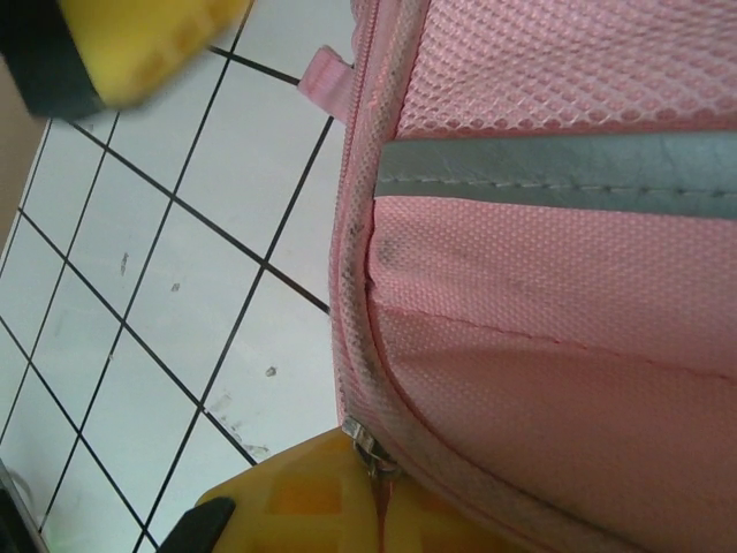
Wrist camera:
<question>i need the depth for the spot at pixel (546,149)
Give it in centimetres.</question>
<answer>7.4 centimetres</answer>
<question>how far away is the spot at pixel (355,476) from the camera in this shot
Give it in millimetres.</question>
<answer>69 millimetres</answer>
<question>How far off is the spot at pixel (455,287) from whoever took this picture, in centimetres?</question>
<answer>8.2 centimetres</answer>
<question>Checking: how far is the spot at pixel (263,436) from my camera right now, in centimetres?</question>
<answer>25.4 centimetres</answer>
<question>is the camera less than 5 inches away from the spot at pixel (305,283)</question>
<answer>No</answer>
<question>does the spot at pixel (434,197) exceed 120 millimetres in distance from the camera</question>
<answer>No</answer>
